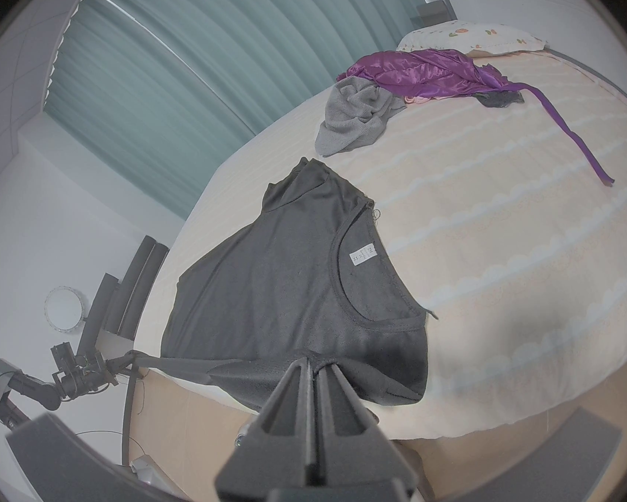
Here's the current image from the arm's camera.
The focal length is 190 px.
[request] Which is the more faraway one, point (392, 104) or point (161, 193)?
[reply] point (161, 193)
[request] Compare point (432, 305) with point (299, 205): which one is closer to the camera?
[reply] point (432, 305)
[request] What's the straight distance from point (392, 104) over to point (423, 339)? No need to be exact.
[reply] around 19 in
